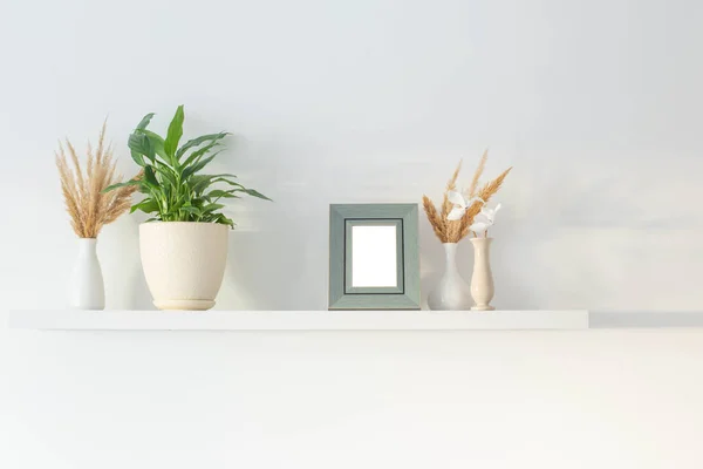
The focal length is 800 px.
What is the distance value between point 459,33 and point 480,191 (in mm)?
384

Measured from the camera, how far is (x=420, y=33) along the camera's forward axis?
178 centimetres

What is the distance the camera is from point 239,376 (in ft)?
5.57

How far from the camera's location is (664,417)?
1688mm

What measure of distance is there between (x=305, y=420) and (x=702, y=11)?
1253mm

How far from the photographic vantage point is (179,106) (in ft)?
5.68

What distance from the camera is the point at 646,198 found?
174 centimetres

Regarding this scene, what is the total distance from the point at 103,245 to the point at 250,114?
424 millimetres

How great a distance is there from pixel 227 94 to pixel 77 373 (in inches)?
26.7

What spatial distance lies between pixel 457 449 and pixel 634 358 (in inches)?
16.6

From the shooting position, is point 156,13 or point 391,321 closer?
point 391,321

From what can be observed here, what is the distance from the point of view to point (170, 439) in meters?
1.68

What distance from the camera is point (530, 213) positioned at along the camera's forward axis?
1736mm

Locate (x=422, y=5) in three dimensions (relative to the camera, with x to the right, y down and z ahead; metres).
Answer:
(0.16, -0.51, 1.78)

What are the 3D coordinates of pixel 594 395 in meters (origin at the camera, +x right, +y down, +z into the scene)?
(0.51, 0.34, 1.69)

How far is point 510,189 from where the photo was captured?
1739 millimetres

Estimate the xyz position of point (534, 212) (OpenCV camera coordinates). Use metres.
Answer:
(0.40, -0.05, 1.74)

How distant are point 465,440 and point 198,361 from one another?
0.59 meters

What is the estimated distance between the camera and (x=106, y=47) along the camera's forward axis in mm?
1775
